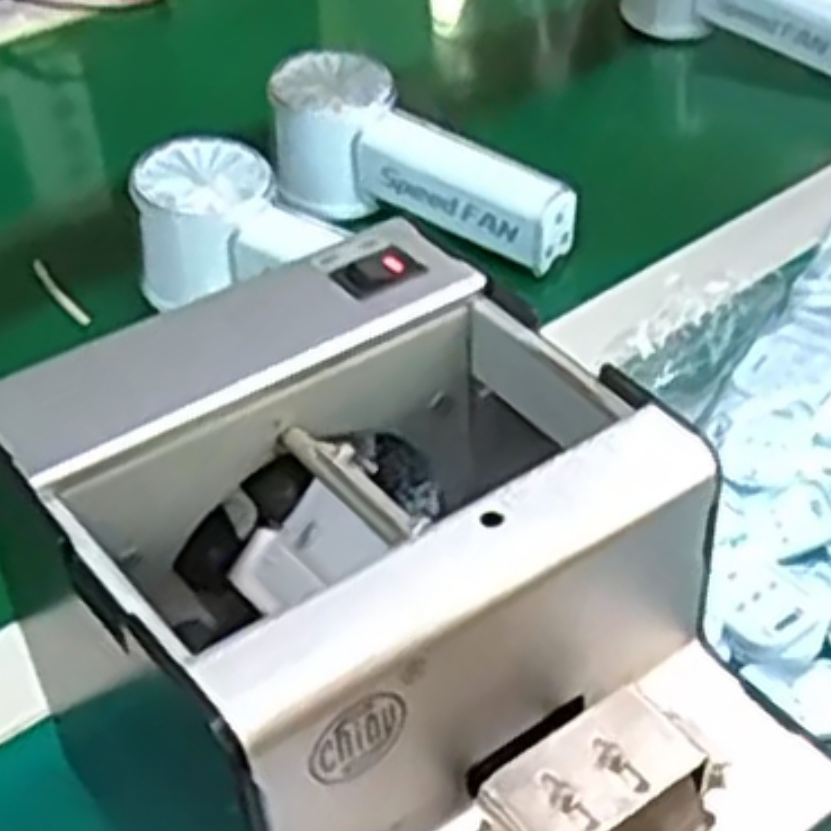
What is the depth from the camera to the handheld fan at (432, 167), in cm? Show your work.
Edge pixels: (271, 116), (577, 202)
Actual size parallel to the image plane ≈ 14.1 cm
Size in pixels = sqrt((577 - 271)^2 + (202 - 116)^2) = 318 px
Focal length ≈ 1430 px
Depth = focal length * actual size / size in pixels = 1430 * 14.1 / 318 = 63.4 cm
